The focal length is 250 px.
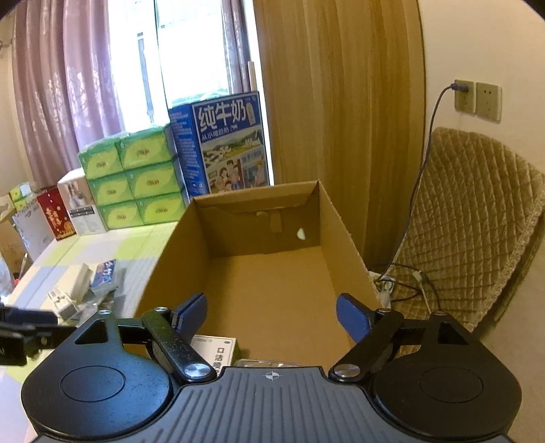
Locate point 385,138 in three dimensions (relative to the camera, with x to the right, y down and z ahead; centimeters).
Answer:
(34.0, -29.1, 67.2)

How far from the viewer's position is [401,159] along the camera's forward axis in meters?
0.71

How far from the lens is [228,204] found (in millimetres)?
409

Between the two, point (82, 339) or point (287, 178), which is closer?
point (82, 339)

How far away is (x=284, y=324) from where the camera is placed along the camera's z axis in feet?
1.09

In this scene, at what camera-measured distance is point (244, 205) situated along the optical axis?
0.41m

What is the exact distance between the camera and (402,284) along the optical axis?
708 millimetres

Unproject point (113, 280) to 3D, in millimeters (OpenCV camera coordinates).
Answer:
(-294, 85, 405)

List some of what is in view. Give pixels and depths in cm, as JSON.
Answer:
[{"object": "blue milk carton box", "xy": [225, 142], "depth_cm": 55.5}, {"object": "throat spray box", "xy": [214, 351], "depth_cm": 25.0}]

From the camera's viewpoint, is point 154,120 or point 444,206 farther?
point 154,120

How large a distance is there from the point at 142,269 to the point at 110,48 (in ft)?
4.79

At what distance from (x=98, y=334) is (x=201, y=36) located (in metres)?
1.81

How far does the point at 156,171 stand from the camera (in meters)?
0.54

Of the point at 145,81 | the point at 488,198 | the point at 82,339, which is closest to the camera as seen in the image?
the point at 82,339

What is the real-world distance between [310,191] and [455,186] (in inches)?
16.35

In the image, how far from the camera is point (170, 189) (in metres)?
0.57

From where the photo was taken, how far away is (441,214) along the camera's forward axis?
57.3 cm

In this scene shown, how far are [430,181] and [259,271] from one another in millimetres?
542
